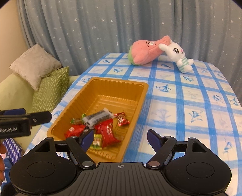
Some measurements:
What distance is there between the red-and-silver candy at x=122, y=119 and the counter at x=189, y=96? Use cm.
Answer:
26.5
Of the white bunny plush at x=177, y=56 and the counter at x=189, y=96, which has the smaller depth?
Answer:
counter
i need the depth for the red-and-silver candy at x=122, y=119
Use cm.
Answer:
31.4
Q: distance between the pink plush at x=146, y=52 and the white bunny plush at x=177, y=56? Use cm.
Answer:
14.7
